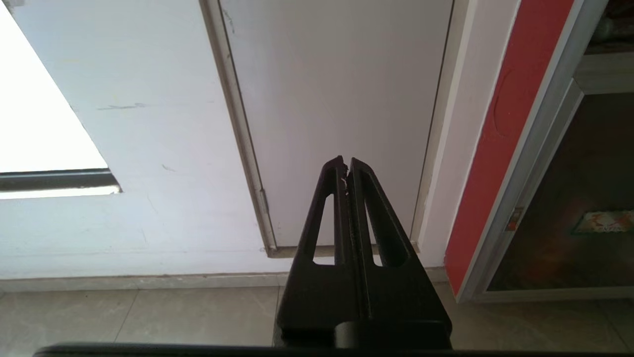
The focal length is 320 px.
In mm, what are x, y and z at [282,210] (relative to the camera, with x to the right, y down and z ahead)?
(-120, 101, 1124)

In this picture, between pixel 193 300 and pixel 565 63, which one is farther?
pixel 193 300

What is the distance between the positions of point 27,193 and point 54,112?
351 millimetres

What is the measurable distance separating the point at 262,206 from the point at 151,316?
0.695 metres

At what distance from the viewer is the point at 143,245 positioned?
122.8cm

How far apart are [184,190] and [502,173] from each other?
905 millimetres

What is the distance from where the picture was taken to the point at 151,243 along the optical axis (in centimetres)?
121.7

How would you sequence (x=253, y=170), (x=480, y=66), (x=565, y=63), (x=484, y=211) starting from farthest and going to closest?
1. (x=253, y=170)
2. (x=484, y=211)
3. (x=480, y=66)
4. (x=565, y=63)

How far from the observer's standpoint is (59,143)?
3.337 ft

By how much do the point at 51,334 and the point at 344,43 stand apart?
60.75 inches

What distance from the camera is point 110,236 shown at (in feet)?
3.933

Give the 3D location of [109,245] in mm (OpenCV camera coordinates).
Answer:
(-796, 247, 1235)

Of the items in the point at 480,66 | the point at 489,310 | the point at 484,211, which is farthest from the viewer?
the point at 489,310

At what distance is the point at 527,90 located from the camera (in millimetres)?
647

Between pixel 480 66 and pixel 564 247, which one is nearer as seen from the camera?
pixel 480 66

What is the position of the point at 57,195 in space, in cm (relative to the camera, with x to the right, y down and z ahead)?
(-86.4, 4.9, 107.1)

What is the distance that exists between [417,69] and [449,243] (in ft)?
2.081

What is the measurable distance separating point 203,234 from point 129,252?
346 millimetres

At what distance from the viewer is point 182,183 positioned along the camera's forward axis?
101.3 centimetres

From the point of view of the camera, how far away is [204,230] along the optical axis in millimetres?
1155

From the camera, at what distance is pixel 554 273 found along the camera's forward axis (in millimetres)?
965

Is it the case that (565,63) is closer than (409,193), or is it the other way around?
(565,63)

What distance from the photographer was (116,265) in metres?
1.318
